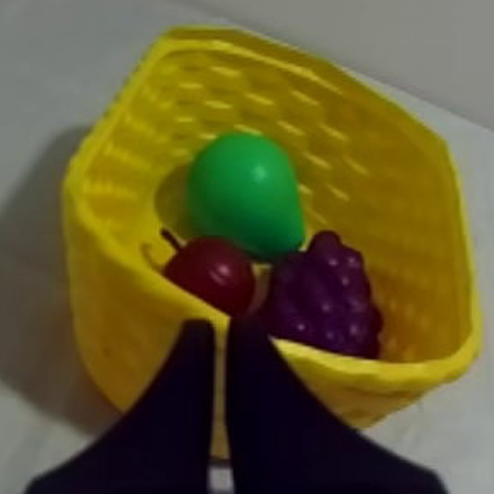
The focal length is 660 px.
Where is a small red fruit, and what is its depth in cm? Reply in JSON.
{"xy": [215, 273], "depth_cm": 32.4}
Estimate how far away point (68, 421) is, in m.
0.29
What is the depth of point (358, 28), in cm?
62.9
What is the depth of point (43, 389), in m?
0.30
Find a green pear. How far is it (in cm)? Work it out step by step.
Location: (246, 191)
Opposite edges: (184, 202), (298, 189)
Size in the image = √((298 - 184)² + (202 - 189)²) = 115 px
Real size ≈ 6.7 cm
Depth = focal length × real size / size in the image = 660 × 6.7 / 115 = 38.5 cm
